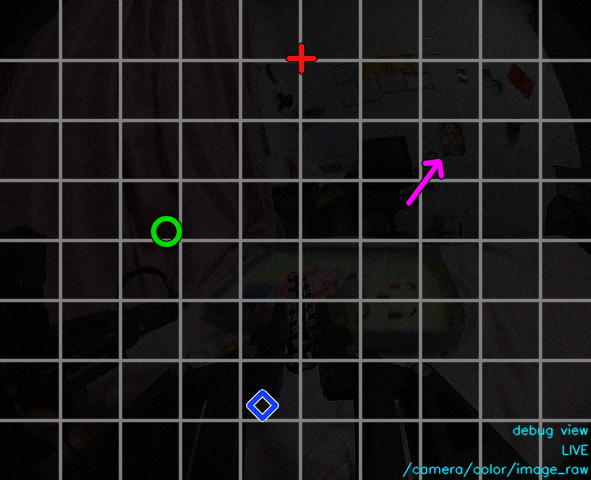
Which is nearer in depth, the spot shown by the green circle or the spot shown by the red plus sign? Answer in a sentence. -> In the comparison between the spot shown by the green circle and the spot shown by the red plus sign, the closer to the camera is the spot shown by the green circle.
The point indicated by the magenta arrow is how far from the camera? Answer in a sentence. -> As far as I can tell, the point indicated by the magenta arrow is 1.66 m from the camera.
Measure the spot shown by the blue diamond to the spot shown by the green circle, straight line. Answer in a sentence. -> The spot shown by the blue diamond and the spot shown by the green circle sit about 0.58 m from each other.
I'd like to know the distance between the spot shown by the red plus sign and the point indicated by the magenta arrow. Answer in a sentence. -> The distance separating the spot shown by the red plus sign and the point indicated by the magenta arrow is roughly 1.75 m.
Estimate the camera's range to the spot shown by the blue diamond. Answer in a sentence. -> As far as I can tell, the spot shown by the blue diamond is 0.16 m from the camera.
